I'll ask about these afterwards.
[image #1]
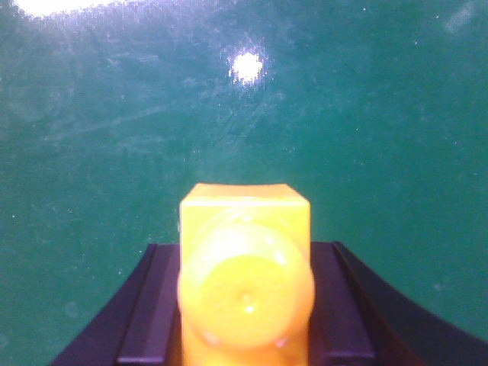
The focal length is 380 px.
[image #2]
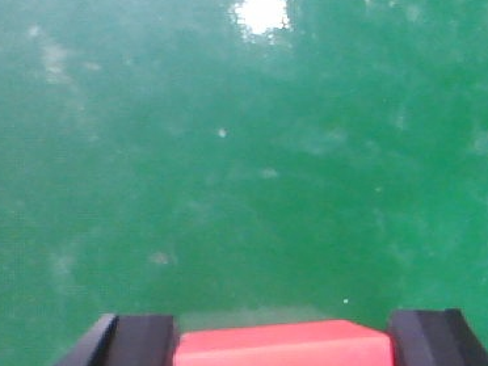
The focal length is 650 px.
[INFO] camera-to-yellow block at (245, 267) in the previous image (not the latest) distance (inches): 3.1
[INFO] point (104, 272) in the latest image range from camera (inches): 5.3
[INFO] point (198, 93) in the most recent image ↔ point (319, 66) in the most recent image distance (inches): 1.1
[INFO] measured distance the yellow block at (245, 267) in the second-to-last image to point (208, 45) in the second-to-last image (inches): 7.4
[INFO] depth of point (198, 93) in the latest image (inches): 5.6
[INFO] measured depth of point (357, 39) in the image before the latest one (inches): 9.5
